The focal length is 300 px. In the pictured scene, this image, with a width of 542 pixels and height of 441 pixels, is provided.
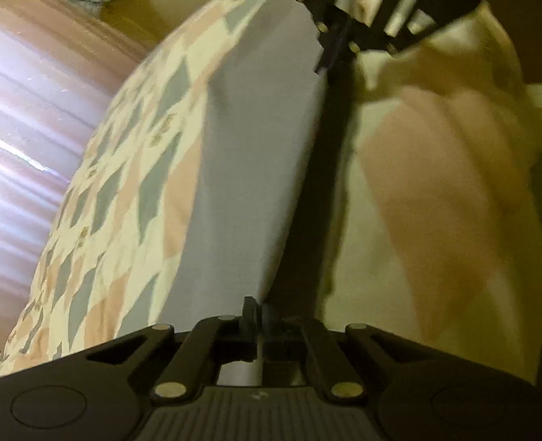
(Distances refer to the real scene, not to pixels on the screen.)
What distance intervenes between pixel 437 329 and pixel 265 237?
10.7 centimetres

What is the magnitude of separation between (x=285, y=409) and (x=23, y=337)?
1064mm

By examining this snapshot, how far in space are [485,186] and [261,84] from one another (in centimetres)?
21.4

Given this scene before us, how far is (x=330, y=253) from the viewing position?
16.4 centimetres

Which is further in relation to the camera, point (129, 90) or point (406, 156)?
point (129, 90)

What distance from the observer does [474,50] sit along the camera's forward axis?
149 mm

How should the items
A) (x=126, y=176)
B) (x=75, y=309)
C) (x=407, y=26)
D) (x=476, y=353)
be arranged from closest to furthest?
(x=476, y=353)
(x=407, y=26)
(x=75, y=309)
(x=126, y=176)

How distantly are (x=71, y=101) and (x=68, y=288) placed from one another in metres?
1.662

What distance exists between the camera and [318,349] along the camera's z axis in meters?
0.079

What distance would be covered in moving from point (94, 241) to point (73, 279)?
0.346ft

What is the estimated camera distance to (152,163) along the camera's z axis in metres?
0.444

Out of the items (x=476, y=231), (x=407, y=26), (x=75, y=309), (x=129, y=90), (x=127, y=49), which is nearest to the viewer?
(x=476, y=231)

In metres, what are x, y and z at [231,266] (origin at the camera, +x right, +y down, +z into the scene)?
(-0.025, 0.029, 0.186)

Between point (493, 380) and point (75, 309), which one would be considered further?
point (75, 309)

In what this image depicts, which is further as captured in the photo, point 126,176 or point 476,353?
point 126,176

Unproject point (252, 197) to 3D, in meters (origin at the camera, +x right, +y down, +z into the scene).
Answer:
(-0.013, -0.015, 0.203)

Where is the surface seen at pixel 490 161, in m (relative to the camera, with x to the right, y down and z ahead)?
(0.112, -0.031, 0.122)

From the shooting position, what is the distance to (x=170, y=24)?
1992 millimetres

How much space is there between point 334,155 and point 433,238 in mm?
88

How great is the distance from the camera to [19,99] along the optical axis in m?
1.304

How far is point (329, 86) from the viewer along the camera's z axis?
221mm

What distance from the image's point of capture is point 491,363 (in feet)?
0.289

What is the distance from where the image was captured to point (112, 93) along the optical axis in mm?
1800
